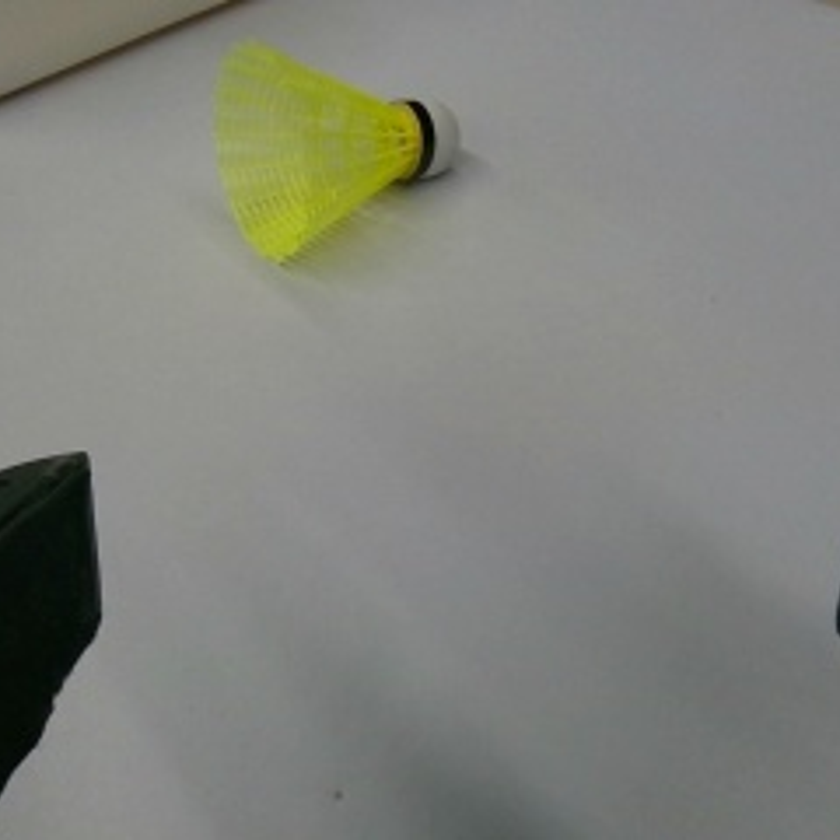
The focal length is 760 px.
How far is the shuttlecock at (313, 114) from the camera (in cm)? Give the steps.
Real size ≈ 5.1 cm
Endpoints: (278, 51), (362, 201)
Apparent size = √((362 - 278)² + (201 - 51)²) = 172 px
Distance from the camera = focal length · real size / apparent size = 760 · 5.1 / 172 = 22.5 cm
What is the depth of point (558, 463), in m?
0.193
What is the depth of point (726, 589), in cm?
16.7
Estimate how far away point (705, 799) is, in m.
0.142
